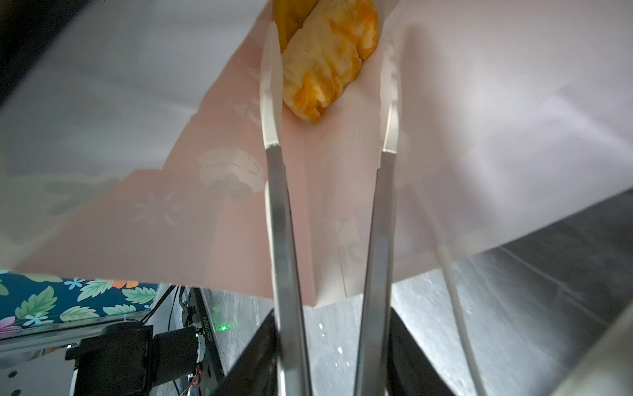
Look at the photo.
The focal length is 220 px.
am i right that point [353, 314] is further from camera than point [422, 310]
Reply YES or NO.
YES
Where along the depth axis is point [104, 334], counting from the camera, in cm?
approx. 28.0cm
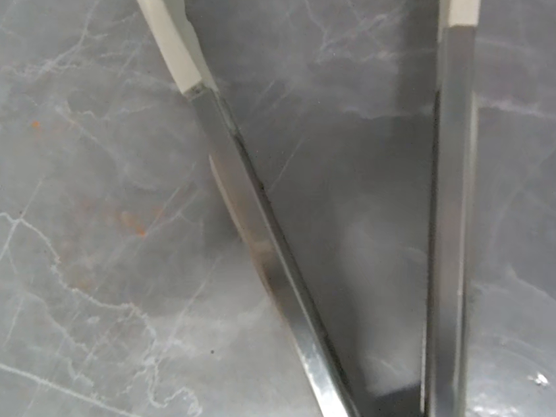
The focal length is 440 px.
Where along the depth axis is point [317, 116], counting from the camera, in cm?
approx. 13.3cm
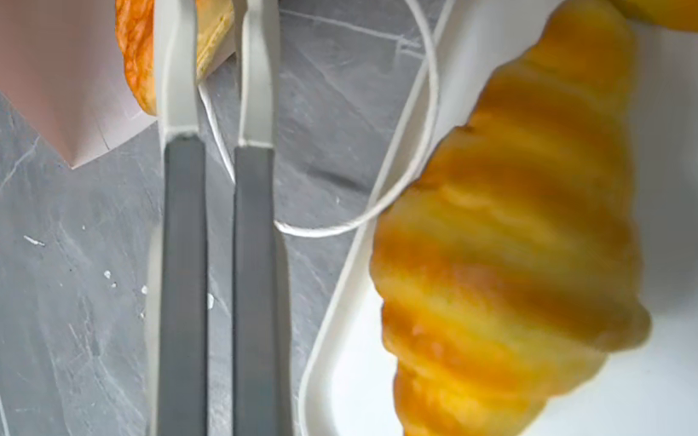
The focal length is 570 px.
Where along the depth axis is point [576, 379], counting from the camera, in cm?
approx. 18.6cm
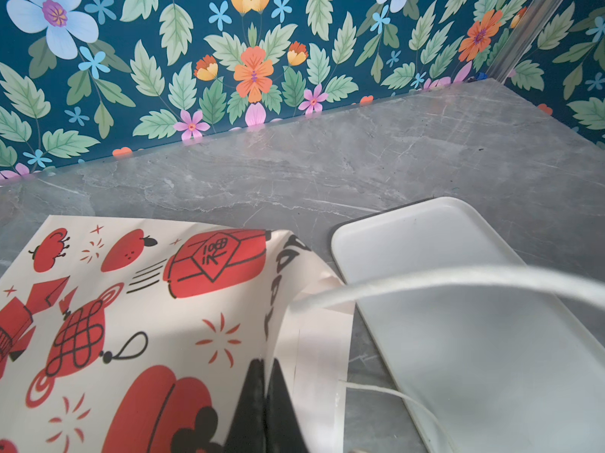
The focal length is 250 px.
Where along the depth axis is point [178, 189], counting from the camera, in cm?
approx. 36.7cm
